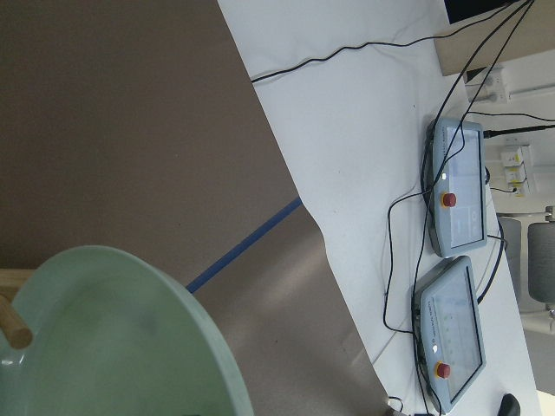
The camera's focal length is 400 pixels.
Out of point [264, 113] and point [156, 201], which is closer in?
Looks like point [156, 201].
Tell me the distance from the viewpoint to point [107, 116].
It's about 34.9 cm away.
Of point [76, 14] and point [415, 334], which one is farther from the camera?
I think point [415, 334].
Camera-wise, point [205, 61] or point [459, 390], which is closer?
I'd say point [205, 61].
